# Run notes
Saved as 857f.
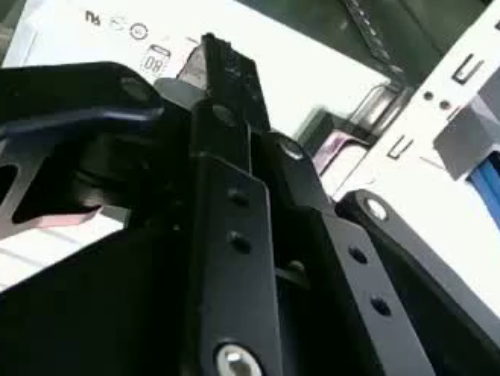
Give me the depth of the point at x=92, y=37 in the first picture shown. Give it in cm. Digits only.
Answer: 21.0
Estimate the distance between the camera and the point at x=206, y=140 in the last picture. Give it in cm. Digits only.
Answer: 11.1
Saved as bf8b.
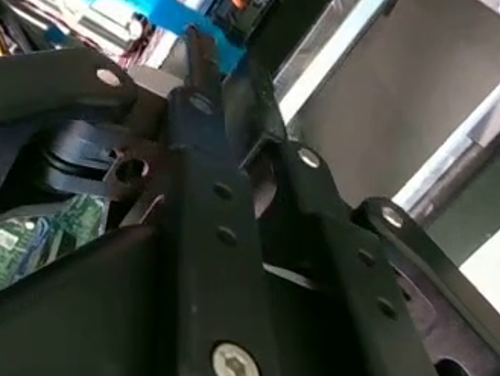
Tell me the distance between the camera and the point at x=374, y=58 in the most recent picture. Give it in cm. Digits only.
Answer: 28.9
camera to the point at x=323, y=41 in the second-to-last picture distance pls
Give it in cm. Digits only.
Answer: 22.1
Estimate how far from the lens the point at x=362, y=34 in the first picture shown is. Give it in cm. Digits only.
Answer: 25.3
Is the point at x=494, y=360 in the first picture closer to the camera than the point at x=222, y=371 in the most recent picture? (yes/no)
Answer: no
